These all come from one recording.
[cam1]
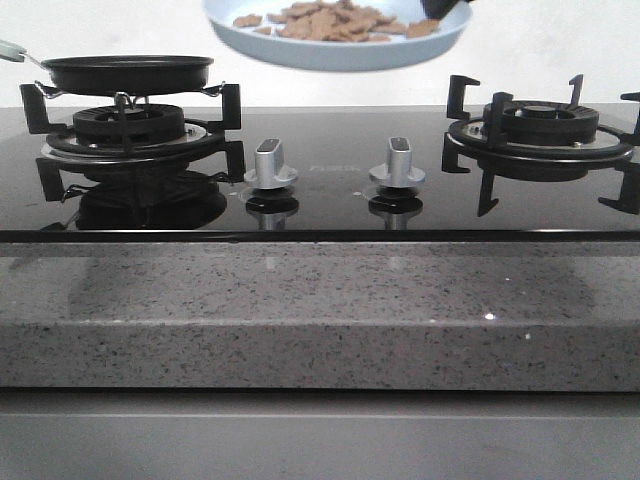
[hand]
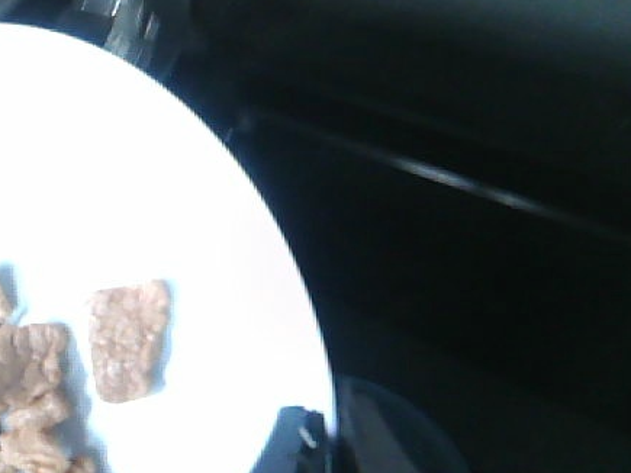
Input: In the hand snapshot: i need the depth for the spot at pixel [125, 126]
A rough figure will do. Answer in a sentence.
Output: Relative to the camera, the spot at pixel [125, 126] sits at a depth of 13cm.
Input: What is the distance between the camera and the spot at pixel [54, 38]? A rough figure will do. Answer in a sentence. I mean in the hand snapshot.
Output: The camera is separated from the spot at pixel [54, 38] by 13cm.
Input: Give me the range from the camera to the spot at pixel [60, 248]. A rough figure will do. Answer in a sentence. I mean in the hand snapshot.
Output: The spot at pixel [60, 248] has a depth from the camera of 15cm.
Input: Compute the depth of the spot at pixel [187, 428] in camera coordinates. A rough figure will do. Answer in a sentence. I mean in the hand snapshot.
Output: From where the picture was taken, the spot at pixel [187, 428] is about 14cm away.
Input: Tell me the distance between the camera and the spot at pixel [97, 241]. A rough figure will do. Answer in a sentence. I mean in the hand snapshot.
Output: Seen from the camera, the spot at pixel [97, 241] lies at a depth of 14cm.
